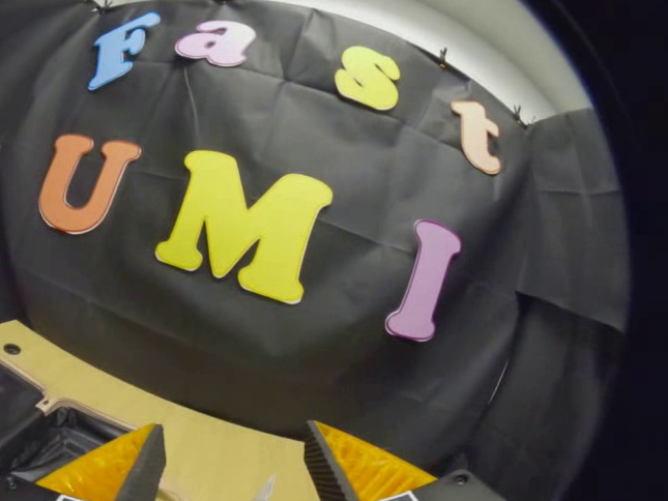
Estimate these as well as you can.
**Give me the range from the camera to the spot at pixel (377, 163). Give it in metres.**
0.820m

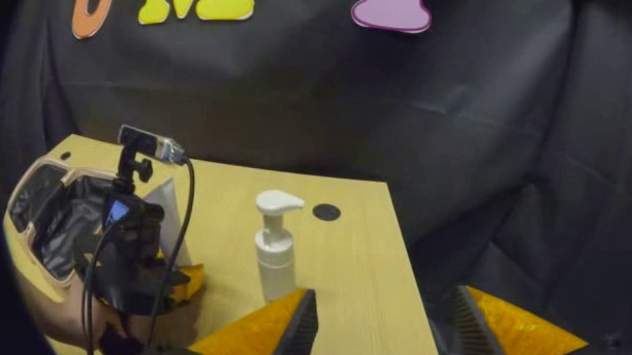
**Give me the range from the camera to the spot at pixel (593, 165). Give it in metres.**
0.549m

